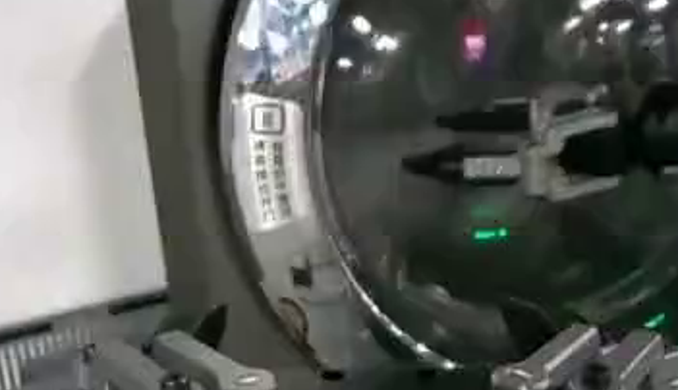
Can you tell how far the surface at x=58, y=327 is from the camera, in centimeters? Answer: 116.1 centimeters
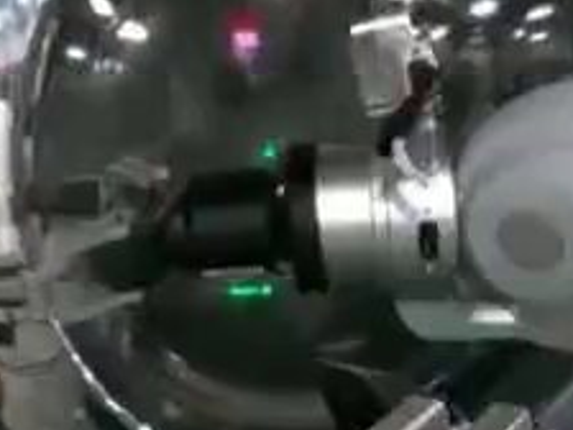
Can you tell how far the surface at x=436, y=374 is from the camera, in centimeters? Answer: 60.4 centimeters
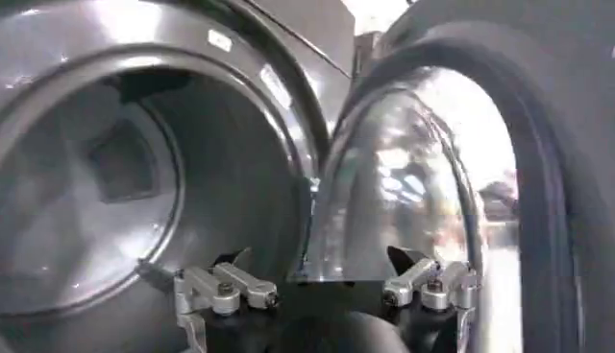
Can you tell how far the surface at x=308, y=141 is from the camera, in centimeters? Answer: 57.6 centimeters
